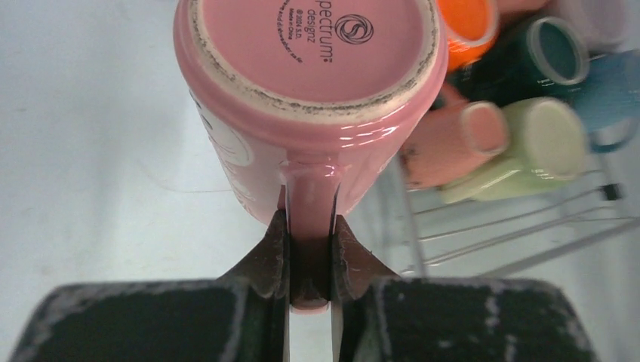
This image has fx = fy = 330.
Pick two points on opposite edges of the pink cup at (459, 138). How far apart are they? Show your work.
Actual span: about 8.8 cm
Opposite edges: (427, 187), (484, 101)
Span in pixels = sqrt((484 - 427)^2 + (187 - 101)^2) = 103 px
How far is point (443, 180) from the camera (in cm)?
28.9
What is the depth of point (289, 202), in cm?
10.5
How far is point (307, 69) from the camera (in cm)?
8.8
